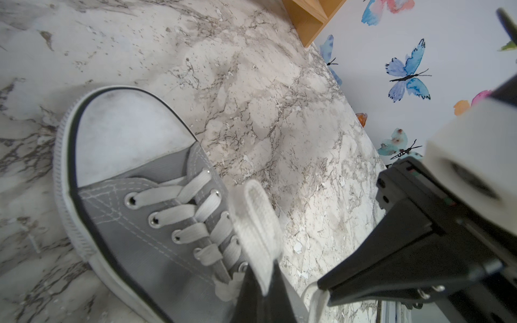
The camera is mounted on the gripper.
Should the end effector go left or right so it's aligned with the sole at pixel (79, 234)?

Left.

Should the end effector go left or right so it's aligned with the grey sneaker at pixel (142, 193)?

Left.

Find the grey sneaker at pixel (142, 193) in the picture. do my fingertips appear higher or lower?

Lower.

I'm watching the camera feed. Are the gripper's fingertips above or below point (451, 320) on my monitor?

Above.

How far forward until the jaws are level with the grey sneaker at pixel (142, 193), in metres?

0.022 m.

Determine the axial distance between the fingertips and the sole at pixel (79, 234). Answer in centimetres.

0.6 cm.

